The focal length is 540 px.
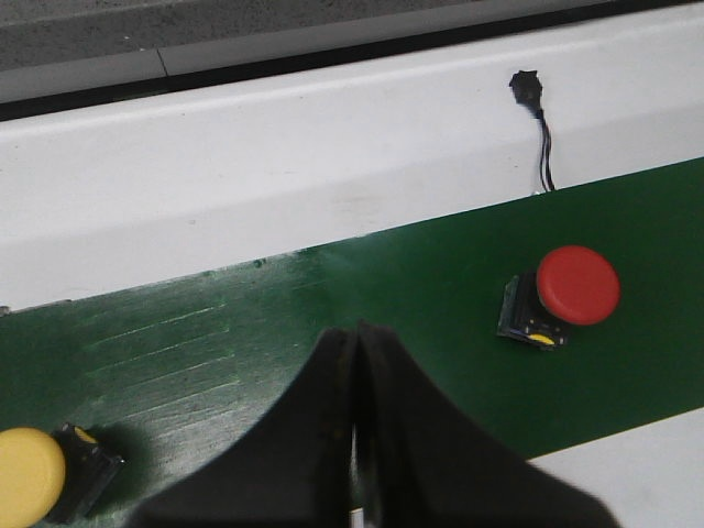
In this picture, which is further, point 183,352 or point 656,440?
point 656,440

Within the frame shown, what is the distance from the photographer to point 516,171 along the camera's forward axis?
42.8 centimetres

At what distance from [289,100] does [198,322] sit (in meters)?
0.217

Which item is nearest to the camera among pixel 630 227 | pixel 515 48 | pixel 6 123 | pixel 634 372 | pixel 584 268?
pixel 584 268

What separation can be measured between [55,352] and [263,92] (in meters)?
0.252

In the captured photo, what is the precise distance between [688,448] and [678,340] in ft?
0.329

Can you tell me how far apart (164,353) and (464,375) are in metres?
0.167

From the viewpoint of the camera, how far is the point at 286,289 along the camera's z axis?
31.4cm

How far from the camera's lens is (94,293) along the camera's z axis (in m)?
0.373

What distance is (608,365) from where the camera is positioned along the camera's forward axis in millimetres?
307

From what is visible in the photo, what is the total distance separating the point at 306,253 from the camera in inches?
12.68

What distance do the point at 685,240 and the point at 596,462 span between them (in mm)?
155

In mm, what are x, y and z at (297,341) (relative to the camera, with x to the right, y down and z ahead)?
(-31, 58, 305)

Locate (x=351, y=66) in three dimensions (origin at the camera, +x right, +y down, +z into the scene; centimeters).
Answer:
(-0.1, -14.7, 46.0)

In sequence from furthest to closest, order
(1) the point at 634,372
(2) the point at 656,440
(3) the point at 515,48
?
(3) the point at 515,48 → (2) the point at 656,440 → (1) the point at 634,372

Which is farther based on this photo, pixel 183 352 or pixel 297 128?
pixel 297 128

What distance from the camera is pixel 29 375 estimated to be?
289 millimetres

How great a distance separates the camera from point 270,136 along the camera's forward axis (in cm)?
43.1

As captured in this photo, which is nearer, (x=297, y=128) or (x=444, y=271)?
(x=444, y=271)

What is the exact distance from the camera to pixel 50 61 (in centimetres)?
37.6

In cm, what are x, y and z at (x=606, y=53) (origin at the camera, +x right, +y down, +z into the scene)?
(22.3, -16.4, 47.9)

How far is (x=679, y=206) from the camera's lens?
344mm

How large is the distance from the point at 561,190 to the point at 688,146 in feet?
0.580
